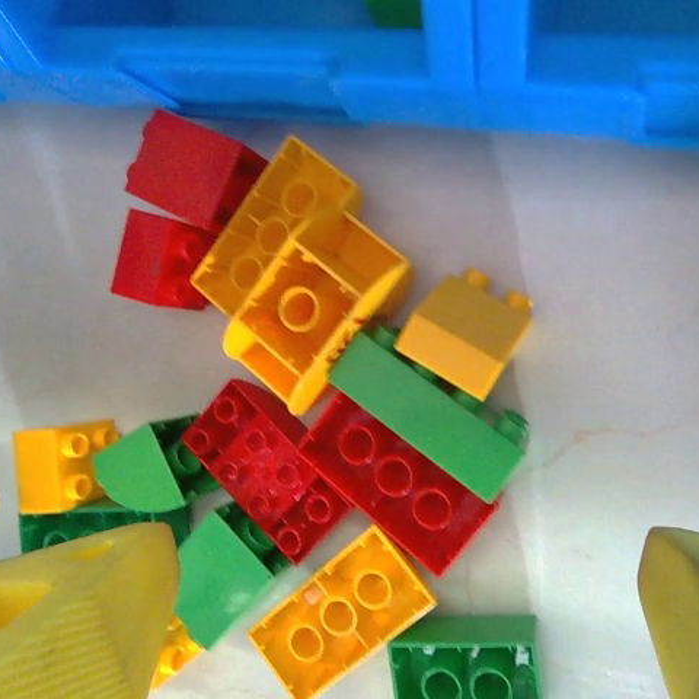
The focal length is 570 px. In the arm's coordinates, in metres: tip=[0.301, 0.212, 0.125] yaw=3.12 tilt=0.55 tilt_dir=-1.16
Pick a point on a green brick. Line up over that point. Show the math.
Green brick: at (474, 443)
Where the gripper would land: (474, 470)
Error right in the picture ≈ 0.000 m
Error up in the picture ≈ 0.008 m
Picture right, in the arm's axes = (cos(yaw), sin(yaw)) = (cos(3.12), sin(3.12)) = (-1.000, 0.022)
Picture up, in the arm's axes = (-sin(yaw), cos(yaw)) = (-0.022, -1.000)
Move = error right × picture right + error up × picture up = 0.000 × (-1.000, 0.022) + 0.008 × (-0.022, -1.000) = (0.000, -0.008) m
Goal = tip + move = (0.301, 0.212) + (0.000, -0.008) = (0.301, 0.204) m
Length of the move = √(0.000² + (-0.008)²) = 0.008 m
Lined up before moving (within 0.02 m)? 0.008 < 0.02, so yes
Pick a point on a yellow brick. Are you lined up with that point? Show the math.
Yellow brick: at (465, 334)
Where the gripper would land: (474, 470)
Error right in the picture ≈ -0.004 m
Error up in the picture ≈ 0.041 m
Picture right, in the arm's axes = (cos(yaw), sin(yaw)) = (cos(3.12), sin(3.12)) = (-1.000, 0.022)
Picture up, in the arm's axes = (-sin(yaw), cos(yaw)) = (-0.022, -1.000)
Move = error right × picture right + error up × picture up = -0.004 × (-1.000, 0.022) + 0.041 × (-0.022, -1.000) = (0.003, -0.041) m
Goal = tip + move = (0.301, 0.212) + (0.003, -0.041) = (0.304, 0.171) m
Length of the move = √(0.003² + (-0.041)²) = 0.041 m
Lined up (within 0.02 m)? 0.041 ≥ 0.02, so no
